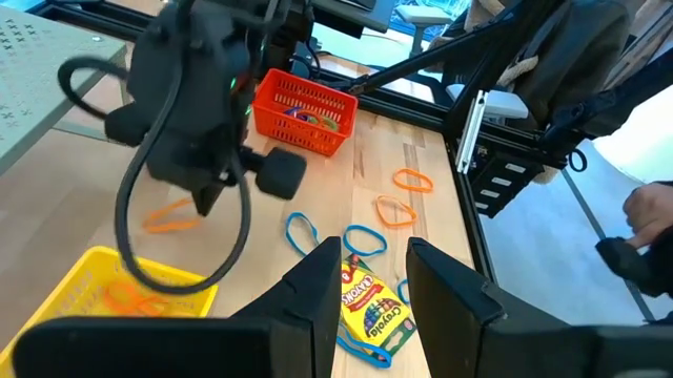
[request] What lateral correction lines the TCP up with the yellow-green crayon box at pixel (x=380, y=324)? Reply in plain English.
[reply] The left/right gap between the gripper fingers and the yellow-green crayon box at pixel (x=380, y=324) measures 1.3 in right.
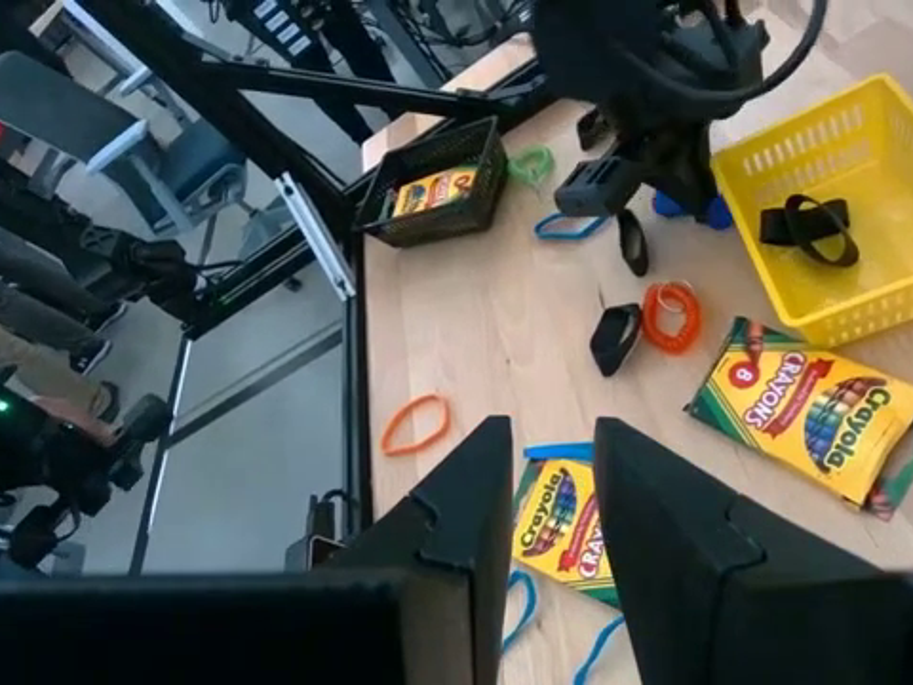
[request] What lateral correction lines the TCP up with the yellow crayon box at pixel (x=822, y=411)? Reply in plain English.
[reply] The left/right gap between the gripper fingers and the yellow crayon box at pixel (x=822, y=411) measures 6.4 in right.
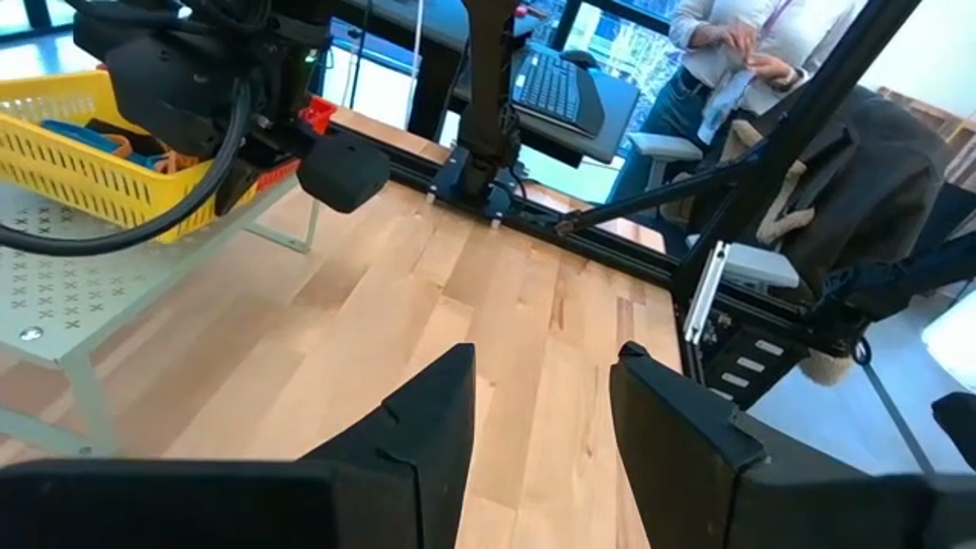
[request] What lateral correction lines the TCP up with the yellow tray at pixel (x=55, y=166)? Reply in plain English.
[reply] The left/right gap between the gripper fingers and the yellow tray at pixel (x=55, y=166) measures 10.8 in left.
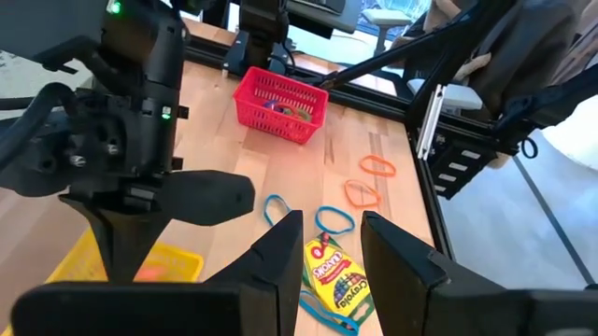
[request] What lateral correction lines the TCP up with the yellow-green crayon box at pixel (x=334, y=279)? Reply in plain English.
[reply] The left/right gap between the gripper fingers and the yellow-green crayon box at pixel (x=334, y=279) measures 1.2 in right.
